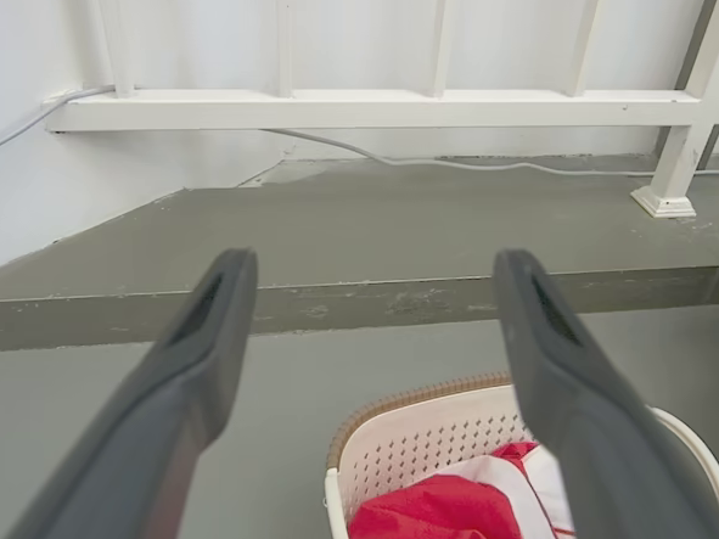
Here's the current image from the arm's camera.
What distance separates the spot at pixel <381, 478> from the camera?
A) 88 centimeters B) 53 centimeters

B)

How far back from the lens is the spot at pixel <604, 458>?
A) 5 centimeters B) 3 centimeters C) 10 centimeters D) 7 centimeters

D)

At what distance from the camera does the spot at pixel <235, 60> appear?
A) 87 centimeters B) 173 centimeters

A)

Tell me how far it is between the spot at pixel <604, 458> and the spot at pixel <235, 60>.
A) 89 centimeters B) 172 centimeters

A)

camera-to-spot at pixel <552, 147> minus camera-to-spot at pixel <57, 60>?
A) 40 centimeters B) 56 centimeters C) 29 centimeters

A)

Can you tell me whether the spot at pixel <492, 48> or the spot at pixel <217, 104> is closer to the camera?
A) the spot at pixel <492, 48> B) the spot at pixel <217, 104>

B)

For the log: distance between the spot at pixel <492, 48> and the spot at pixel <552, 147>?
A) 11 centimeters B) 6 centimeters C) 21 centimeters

C)

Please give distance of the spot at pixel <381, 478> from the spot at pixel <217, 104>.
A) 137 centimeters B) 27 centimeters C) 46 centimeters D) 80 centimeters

C)

